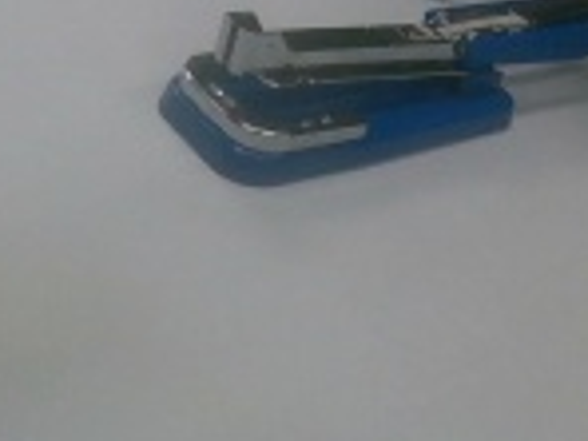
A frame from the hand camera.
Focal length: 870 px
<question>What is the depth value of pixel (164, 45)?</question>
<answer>Approx. 334 millimetres</answer>
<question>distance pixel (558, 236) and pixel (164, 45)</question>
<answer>Approx. 157 millimetres</answer>
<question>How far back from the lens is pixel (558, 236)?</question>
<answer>Approx. 300 millimetres</answer>
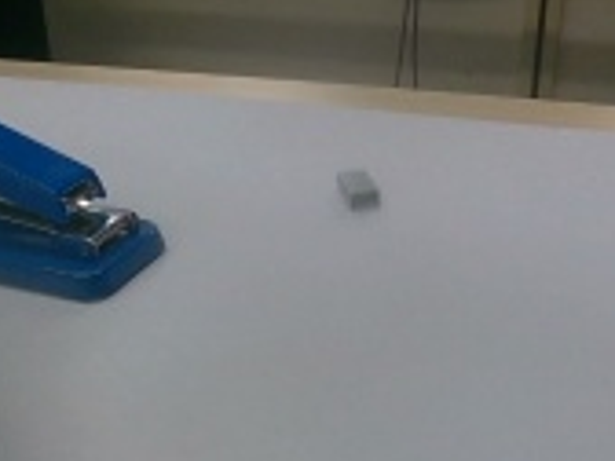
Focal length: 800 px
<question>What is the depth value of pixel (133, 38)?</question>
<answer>Approx. 1731 millimetres</answer>
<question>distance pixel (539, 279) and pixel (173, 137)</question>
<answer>Approx. 220 millimetres</answer>
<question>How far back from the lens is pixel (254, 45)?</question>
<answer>Approx. 1656 millimetres</answer>
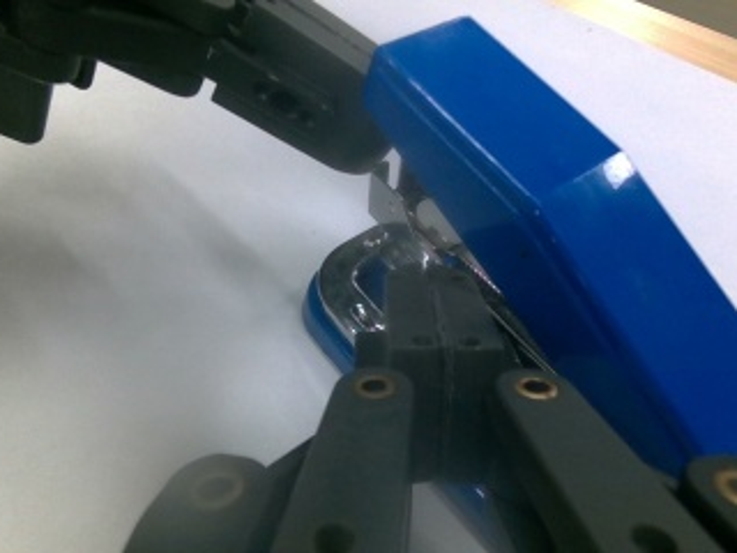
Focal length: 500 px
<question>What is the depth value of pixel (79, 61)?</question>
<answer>Approx. 82 millimetres</answer>
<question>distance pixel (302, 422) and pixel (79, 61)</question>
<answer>Approx. 85 millimetres</answer>
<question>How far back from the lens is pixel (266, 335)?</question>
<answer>Approx. 133 millimetres</answer>
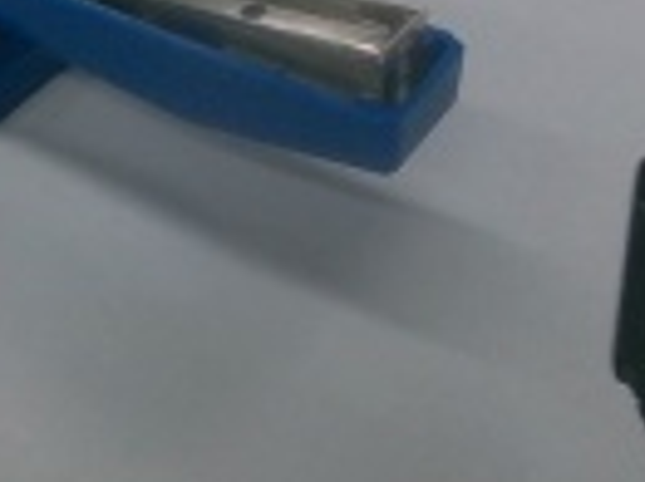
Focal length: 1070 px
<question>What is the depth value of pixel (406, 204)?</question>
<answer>Approx. 189 millimetres</answer>
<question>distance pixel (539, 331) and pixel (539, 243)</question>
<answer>Approx. 19 millimetres</answer>
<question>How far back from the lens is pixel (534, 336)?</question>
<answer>Approx. 171 millimetres</answer>
